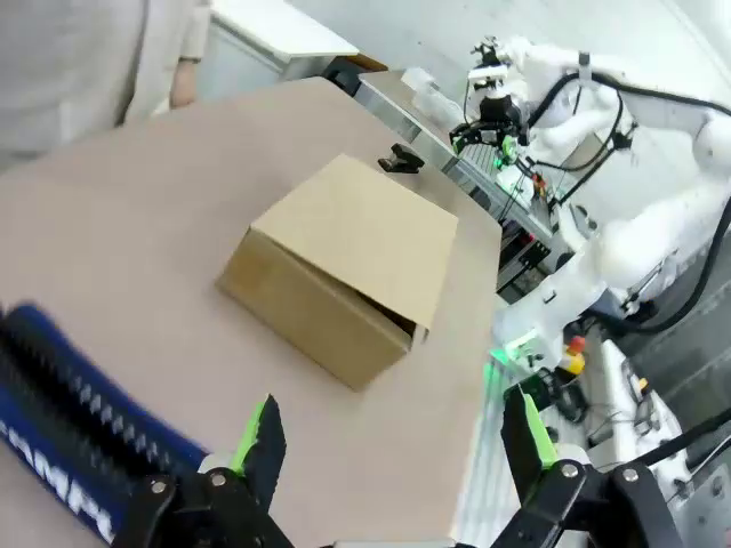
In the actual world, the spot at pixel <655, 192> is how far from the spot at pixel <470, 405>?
3.33m.
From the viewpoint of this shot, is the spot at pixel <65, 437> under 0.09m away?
No.
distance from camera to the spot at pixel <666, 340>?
2.77m.
